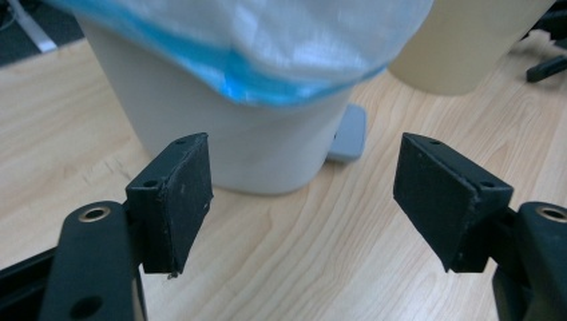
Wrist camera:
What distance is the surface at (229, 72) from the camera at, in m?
0.128 metres
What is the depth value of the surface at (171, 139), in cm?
22.1 centimetres
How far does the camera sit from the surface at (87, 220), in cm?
6.9 centimetres
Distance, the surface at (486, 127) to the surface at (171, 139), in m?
0.343 metres
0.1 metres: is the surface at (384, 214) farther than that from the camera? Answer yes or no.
yes
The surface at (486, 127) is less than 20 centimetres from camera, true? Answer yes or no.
no
